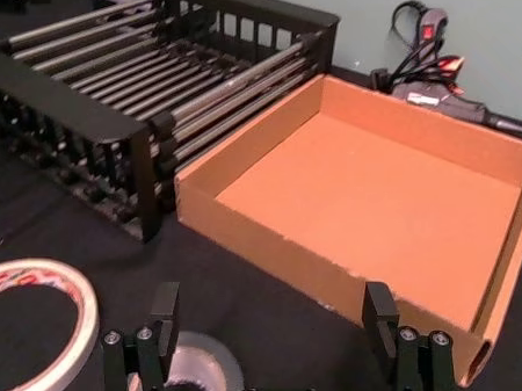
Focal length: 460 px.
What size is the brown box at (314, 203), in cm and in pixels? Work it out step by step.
Actual span ≈ 20.3 cm
Opposite edges: (193, 163), (517, 271)
Span in the image = √((517 - 193)² + (271 - 163)²) = 342 px
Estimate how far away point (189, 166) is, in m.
0.308
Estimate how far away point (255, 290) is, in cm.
27.7
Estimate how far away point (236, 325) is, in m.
0.257
